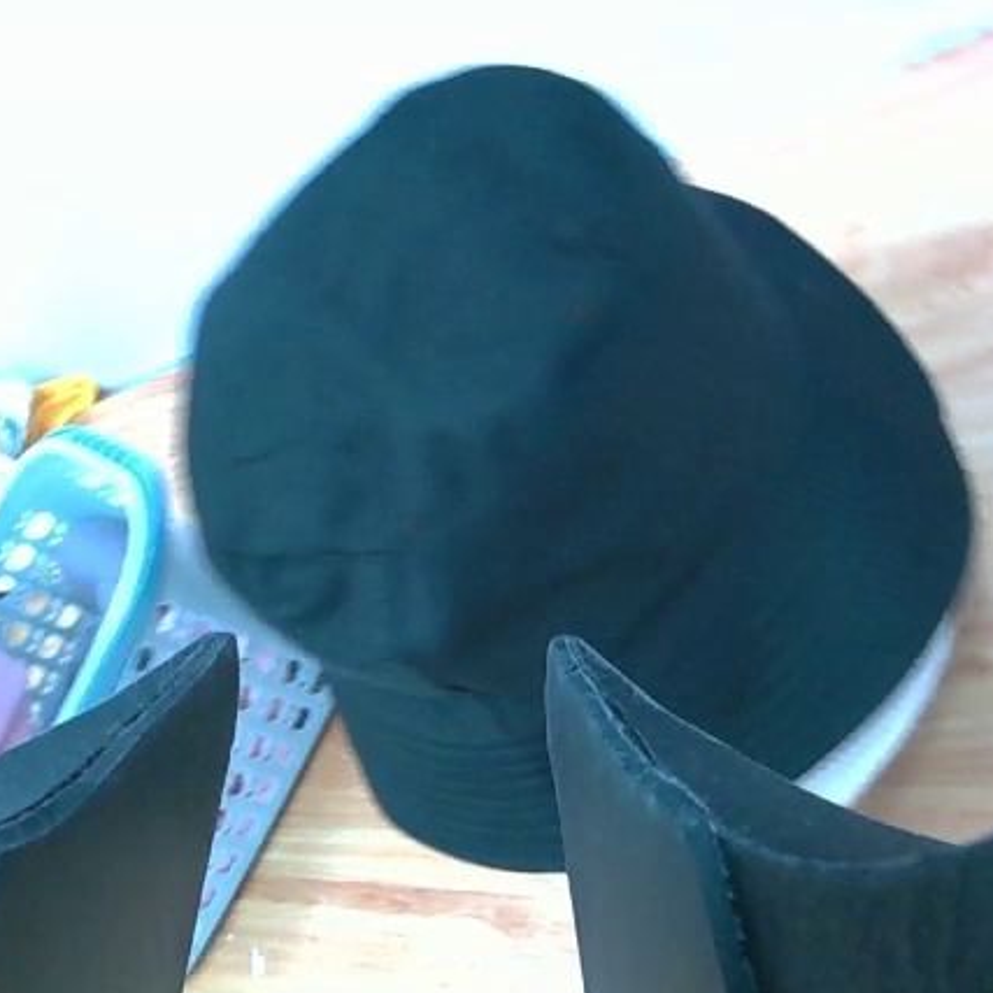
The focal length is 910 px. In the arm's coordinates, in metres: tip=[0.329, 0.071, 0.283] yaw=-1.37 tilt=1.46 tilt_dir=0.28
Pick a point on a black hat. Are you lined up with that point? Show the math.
Black hat: at (575, 433)
Going straight down, the gripper lands at: (838, 911)
Gap right in the picture: about 0.018 m (measured in the arm's xy plane; from this camera angle, the point appears left of the landing spot)
Gap up in the picture: about 0.066 m
Picture right, in the arm's axes = (cos(yaw), sin(yaw)) = (cos(-1.37), sin(-1.37)) = (0.199, -0.980)
Picture up, in the arm's axes = (-sin(yaw), cos(yaw)) = (0.980, 0.199)
Move = gap right * picture right + gap up * picture up = 0.018 * (0.199, -0.980) + 0.066 * (0.980, 0.199) = (0.068, -0.005) m
Goal = tip + move = (0.329, 0.071) + (0.068, -0.005) = (0.397, 0.066) m
Length of the move = sqrt(0.068^2 + (-0.005)^2) = 0.068 m
Lined up (within 0.02 m)? 0.068 >= 0.02, so no
